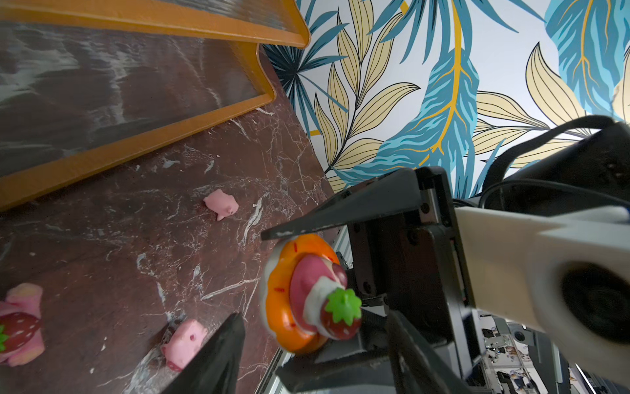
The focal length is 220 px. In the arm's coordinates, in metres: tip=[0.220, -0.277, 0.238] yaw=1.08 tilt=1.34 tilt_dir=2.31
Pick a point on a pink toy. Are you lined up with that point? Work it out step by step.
Pink toy: pixel (306, 293)
Spot straight below the gripper: (314, 321)
Gap right in the picture ≈ -0.009 m
Gap up in the picture ≈ 0.009 m
Picture right, in the arm's axes = (cos(yaw), sin(yaw)) = (cos(1.08), sin(1.08)) = (0.471, 0.882)
Picture up, in the arm's axes = (-sin(yaw), cos(yaw)) = (-0.882, 0.471)
Move = gap right × picture right + gap up × picture up = -0.009 × (0.471, 0.882) + 0.009 × (-0.882, 0.471) = (-0.012, -0.004) m
Target = tip + move = (0.220, -0.277) + (-0.012, -0.004) = (0.208, -0.281) m
Length of the move = √((-0.012)² + (-0.004)²) = 0.013 m
Lined up (within 0.02 m)? 0.013 < 0.02, so yes
